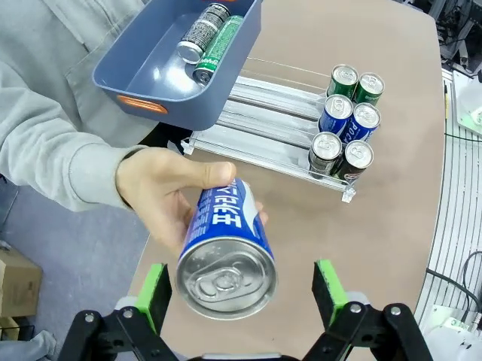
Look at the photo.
Input: What gripper opening do I need for the black-and-silver can at column 325, row 150? Answer in a sentence.
Output: Measured across, the black-and-silver can at column 325, row 150 comes to 5.0 cm.
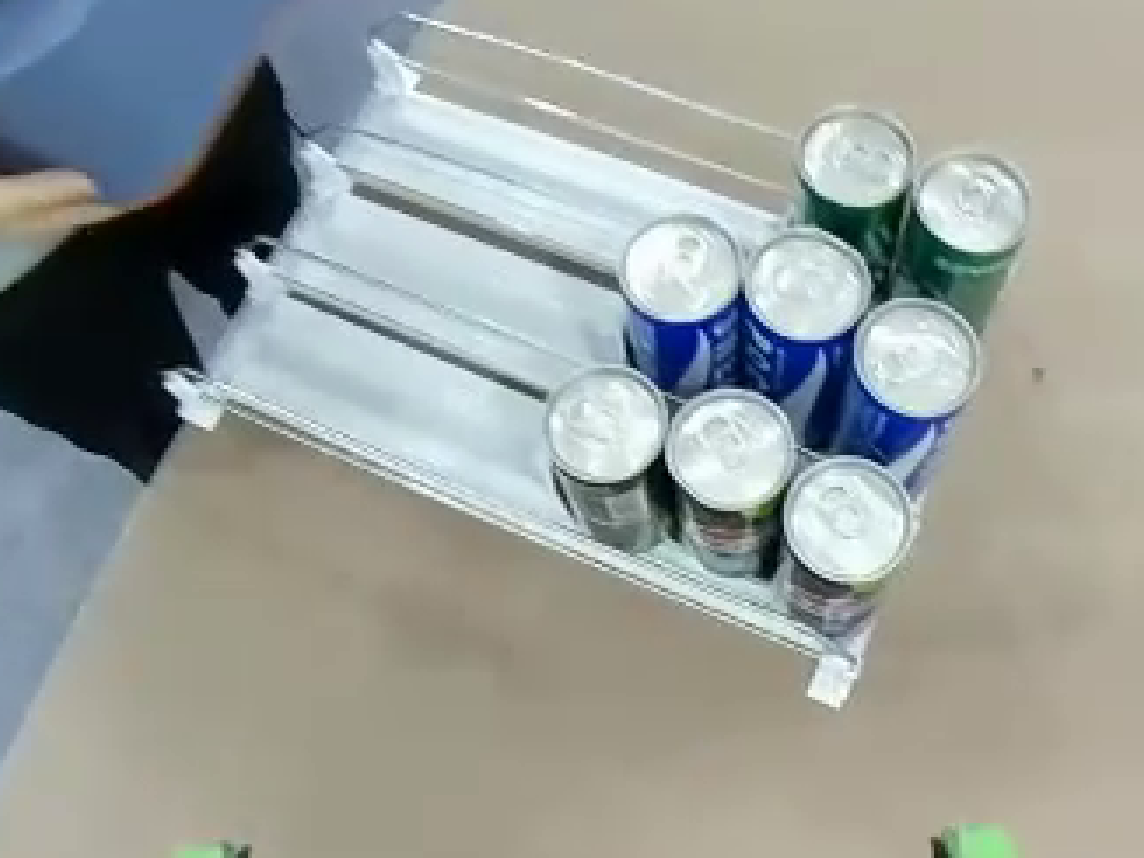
Input: What gripper opening do I need for the dark can at column 725, row 439? Answer in a sentence.
Output: Measured across, the dark can at column 725, row 439 comes to 4.7 cm.
